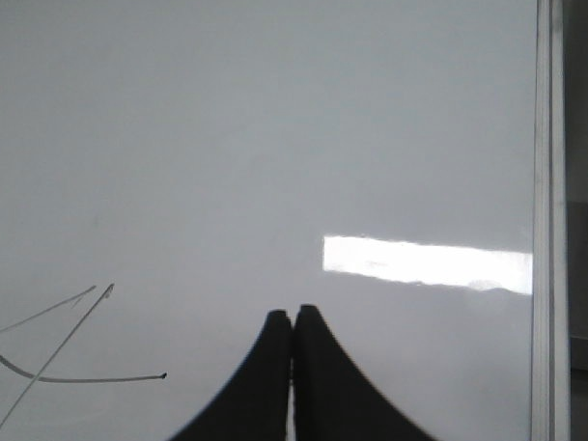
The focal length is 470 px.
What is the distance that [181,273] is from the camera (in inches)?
14.22

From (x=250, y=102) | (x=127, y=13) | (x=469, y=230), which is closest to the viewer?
(x=469, y=230)

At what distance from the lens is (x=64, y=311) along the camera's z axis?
362 mm

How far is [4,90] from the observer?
1.653 ft

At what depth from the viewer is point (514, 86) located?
0.395 metres

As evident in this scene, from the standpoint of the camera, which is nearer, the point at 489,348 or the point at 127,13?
the point at 489,348

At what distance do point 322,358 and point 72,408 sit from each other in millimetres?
301

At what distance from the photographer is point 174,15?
0.515 metres

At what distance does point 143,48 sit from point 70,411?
35.4cm

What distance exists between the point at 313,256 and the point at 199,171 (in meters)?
0.131

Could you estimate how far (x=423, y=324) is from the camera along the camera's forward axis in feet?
1.028

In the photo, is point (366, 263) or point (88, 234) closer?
point (366, 263)

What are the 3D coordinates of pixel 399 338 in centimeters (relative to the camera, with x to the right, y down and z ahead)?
(6.9, 7.7, 31.2)

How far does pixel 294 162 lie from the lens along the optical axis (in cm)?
39.5

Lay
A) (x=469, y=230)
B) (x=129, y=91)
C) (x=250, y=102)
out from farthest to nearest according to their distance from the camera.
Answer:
(x=129, y=91), (x=250, y=102), (x=469, y=230)

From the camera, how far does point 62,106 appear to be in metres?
0.475

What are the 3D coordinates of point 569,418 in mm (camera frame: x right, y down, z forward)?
(159, 114, 275)

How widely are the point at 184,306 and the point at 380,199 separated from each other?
16.8cm

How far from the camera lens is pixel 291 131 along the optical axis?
16.22 inches

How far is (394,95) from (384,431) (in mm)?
381

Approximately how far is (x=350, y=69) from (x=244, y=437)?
411 millimetres

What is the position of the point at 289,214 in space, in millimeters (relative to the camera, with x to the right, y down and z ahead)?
(-4, -5, 371)

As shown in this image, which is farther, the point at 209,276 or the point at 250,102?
the point at 250,102
